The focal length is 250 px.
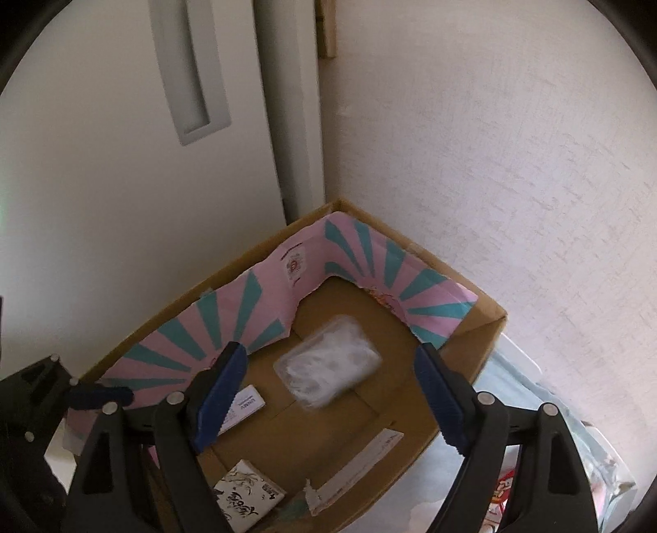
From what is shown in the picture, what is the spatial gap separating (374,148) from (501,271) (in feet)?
0.477

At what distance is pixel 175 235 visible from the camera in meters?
0.200

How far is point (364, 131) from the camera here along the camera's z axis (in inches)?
7.56

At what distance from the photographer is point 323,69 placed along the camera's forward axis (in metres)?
0.173

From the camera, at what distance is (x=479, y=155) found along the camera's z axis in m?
0.131

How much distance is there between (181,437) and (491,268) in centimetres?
21.3

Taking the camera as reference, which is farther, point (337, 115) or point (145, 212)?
point (337, 115)

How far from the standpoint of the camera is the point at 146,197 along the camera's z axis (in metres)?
0.161

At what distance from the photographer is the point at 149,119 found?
0.126m

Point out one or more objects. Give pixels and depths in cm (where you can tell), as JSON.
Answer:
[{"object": "tissue pack", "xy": [249, 500]}, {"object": "white cabinet door", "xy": [123, 205], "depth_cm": 14.8}, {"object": "textured wall", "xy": [513, 185], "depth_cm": 12.3}, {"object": "floss box", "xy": [329, 371]}, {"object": "cardboard box", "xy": [489, 324]}]

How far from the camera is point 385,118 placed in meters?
0.169

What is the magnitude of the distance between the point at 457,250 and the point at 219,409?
0.646 ft

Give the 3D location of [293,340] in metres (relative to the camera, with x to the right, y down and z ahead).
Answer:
(-0.029, 0.057, 0.214)

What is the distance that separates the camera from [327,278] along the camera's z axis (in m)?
0.248

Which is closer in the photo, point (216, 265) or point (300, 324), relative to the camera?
point (300, 324)

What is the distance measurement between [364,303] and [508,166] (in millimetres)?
172

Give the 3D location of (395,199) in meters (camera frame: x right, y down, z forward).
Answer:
(0.060, -0.067, 0.213)

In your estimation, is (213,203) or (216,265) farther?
(216,265)
